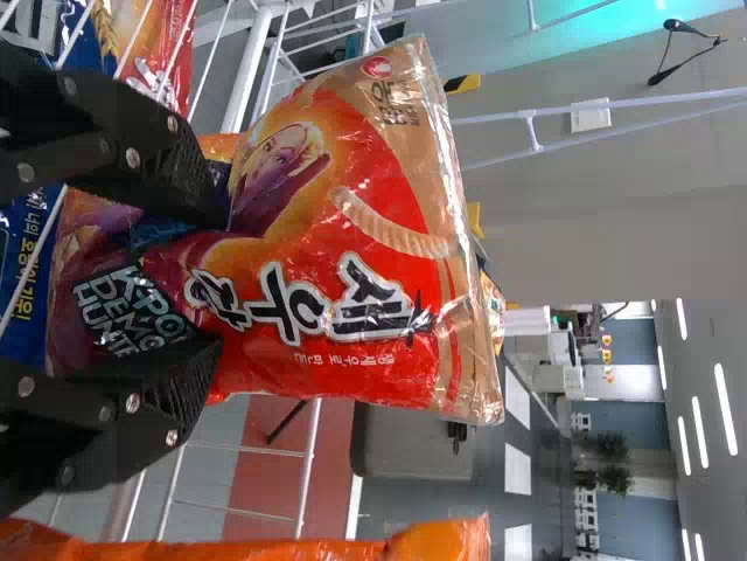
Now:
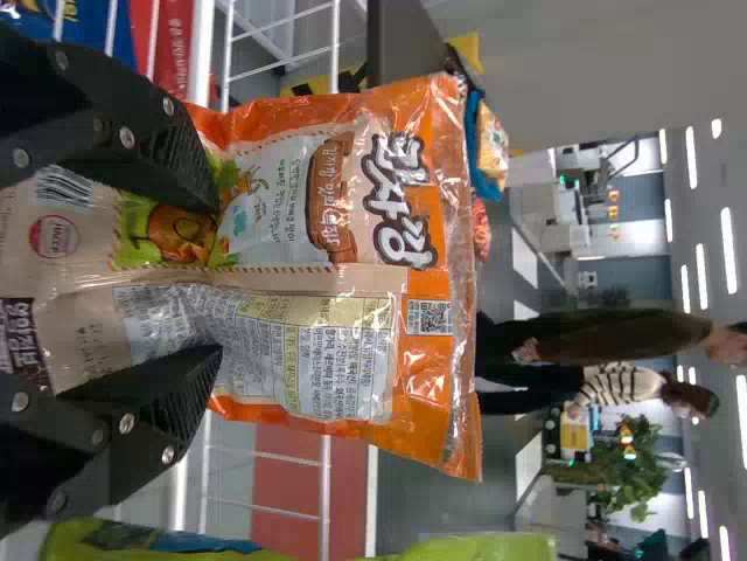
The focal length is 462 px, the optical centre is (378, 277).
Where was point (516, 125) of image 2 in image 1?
[513, 283]
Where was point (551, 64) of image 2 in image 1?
[548, 237]
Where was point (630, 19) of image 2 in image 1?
[621, 208]
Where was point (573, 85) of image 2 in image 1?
[569, 256]
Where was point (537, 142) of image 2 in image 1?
[533, 299]
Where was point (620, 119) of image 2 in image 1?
[613, 288]
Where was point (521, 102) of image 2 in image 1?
[518, 264]
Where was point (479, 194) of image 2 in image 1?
hidden
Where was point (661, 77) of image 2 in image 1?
[651, 257]
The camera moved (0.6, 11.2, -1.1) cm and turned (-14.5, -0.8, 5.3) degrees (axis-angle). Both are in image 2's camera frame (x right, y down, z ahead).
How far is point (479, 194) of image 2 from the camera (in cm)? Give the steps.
Same point in image 1: hidden, so can't triangulate
Depth ≈ 141.2 cm
